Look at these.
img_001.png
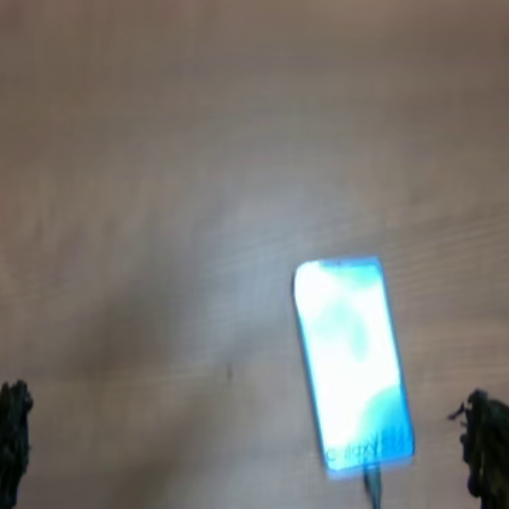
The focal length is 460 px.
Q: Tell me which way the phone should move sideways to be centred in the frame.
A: left
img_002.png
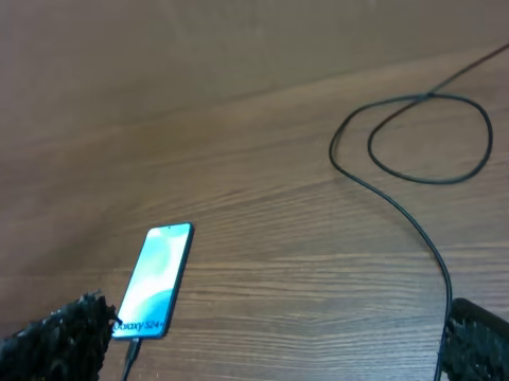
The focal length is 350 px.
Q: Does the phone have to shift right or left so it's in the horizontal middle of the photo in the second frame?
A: right
